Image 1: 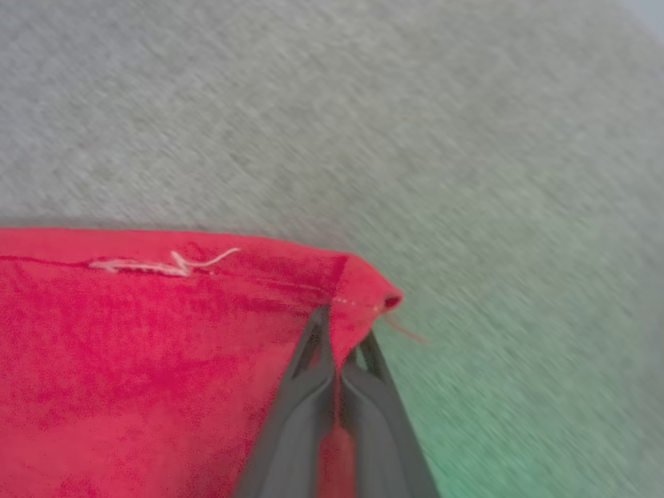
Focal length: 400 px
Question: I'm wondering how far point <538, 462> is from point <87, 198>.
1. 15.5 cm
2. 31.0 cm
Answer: 1

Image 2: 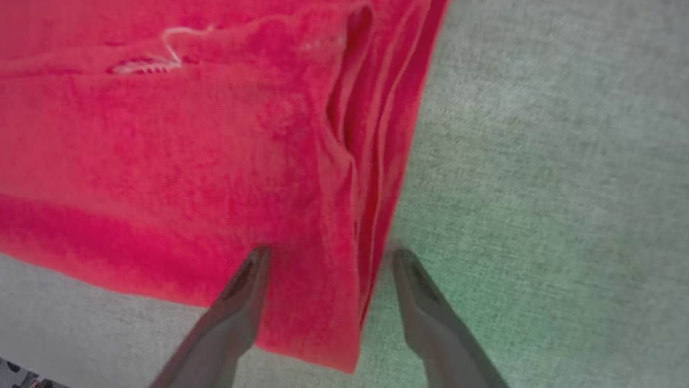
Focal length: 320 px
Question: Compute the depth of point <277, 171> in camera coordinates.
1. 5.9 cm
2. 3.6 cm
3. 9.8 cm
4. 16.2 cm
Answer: 3

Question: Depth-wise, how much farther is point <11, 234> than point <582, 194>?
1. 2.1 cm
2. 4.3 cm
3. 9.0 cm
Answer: 1

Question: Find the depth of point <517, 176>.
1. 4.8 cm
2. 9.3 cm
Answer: 2

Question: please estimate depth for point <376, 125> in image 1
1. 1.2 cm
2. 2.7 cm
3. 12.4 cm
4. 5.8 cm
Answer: 3

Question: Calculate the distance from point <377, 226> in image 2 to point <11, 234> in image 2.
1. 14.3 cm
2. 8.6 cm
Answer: 1

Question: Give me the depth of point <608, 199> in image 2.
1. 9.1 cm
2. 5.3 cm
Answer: 1

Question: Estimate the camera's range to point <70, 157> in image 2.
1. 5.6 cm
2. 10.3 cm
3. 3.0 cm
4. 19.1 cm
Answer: 2

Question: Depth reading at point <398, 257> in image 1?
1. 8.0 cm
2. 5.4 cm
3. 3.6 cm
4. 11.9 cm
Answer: 4

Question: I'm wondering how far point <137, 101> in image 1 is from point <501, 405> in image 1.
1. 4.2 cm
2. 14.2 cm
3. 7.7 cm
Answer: 2

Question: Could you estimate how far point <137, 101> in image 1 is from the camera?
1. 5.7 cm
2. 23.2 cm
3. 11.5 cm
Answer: 3

